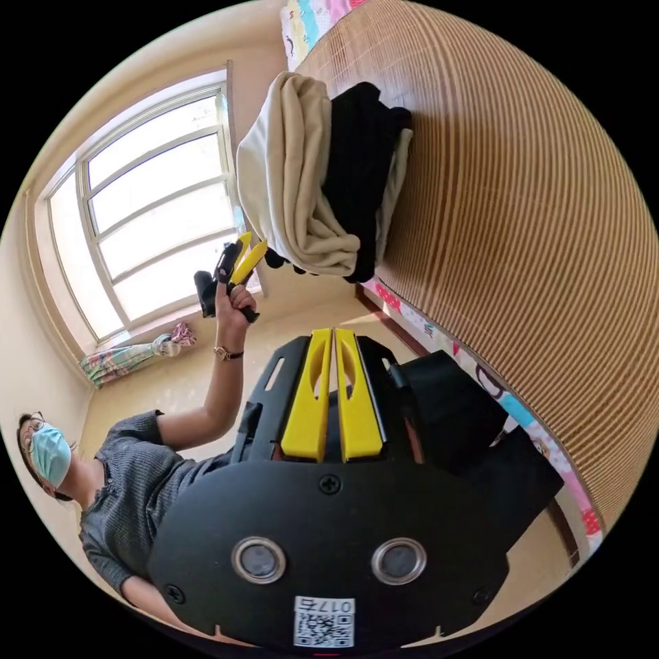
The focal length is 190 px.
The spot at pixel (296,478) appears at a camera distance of 4.6cm.
